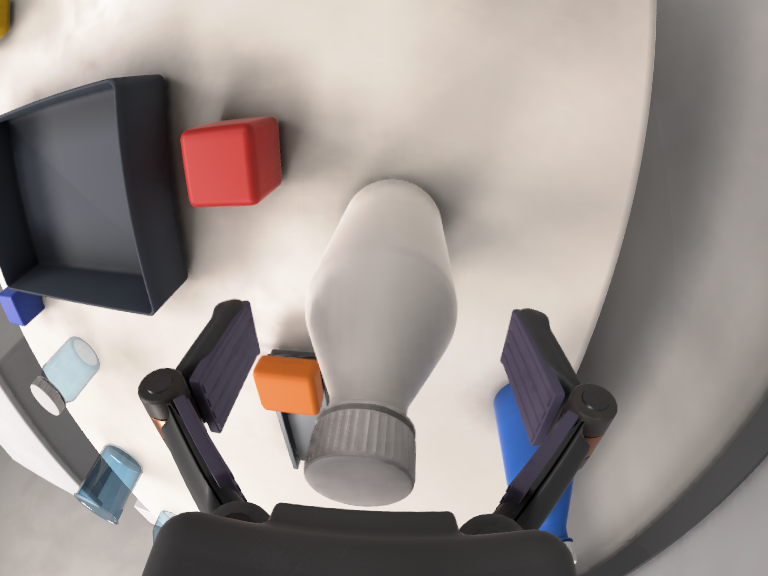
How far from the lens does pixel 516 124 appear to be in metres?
0.221

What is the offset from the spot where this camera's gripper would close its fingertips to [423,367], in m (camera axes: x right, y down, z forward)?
(0.016, 0.012, -0.006)

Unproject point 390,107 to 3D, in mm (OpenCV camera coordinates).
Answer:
(4, -118, 223)

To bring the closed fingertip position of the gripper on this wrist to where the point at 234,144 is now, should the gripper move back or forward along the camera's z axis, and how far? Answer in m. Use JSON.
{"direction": "forward", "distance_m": 0.056}

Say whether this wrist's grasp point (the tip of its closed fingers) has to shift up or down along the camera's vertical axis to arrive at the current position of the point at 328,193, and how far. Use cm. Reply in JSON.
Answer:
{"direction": "up", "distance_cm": 8.4}

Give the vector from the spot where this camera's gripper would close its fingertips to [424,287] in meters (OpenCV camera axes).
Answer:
(0.017, -0.016, 0.006)

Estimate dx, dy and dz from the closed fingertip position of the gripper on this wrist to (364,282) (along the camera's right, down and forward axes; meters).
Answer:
(-0.006, -0.018, 0.002)

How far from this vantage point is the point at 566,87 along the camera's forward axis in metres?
0.204

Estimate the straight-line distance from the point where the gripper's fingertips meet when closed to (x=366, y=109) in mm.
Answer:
162

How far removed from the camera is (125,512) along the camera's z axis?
2040 millimetres

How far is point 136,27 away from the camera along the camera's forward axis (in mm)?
190

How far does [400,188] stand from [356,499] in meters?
0.179

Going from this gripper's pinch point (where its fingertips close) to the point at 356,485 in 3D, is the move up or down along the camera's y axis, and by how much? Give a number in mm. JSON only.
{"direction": "down", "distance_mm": 40}

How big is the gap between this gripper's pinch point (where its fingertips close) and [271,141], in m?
0.157

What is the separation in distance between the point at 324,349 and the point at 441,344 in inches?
1.81

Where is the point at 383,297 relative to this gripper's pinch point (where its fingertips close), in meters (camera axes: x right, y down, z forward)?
(0.001, -0.013, -0.003)

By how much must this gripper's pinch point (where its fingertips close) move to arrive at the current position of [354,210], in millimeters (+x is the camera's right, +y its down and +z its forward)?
(-15, -60, 68)

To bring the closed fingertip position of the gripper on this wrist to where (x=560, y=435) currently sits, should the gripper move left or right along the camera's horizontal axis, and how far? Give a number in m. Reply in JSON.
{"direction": "right", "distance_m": 0.045}

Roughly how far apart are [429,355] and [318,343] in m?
0.042

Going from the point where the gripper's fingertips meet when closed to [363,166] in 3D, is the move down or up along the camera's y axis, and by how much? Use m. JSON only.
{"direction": "up", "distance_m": 0.100}
